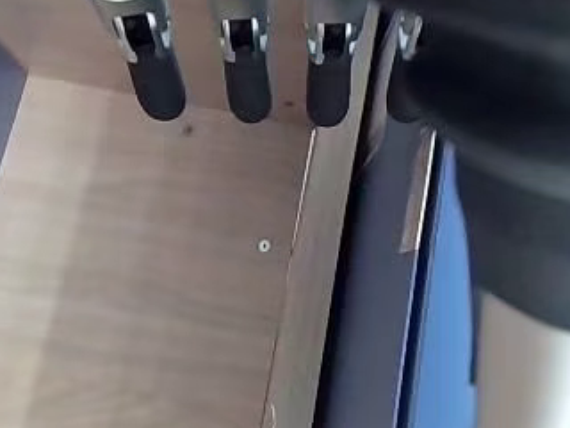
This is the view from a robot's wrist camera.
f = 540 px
What's the camera depth reading for the spot at x=303, y=341? -> 21.3 centimeters
Which is further into the scene, the spot at x=325, y=318 or the spot at x=22, y=107? -> the spot at x=22, y=107
How far does the camera sit from the spot at x=310, y=332? -> 21.4 centimeters
between the spot at x=346, y=36 and the spot at x=152, y=204 which is further from camera -> the spot at x=152, y=204
Taking 20 centimeters as the threshold, is the spot at x=232, y=222 beyond it from the camera? -> yes
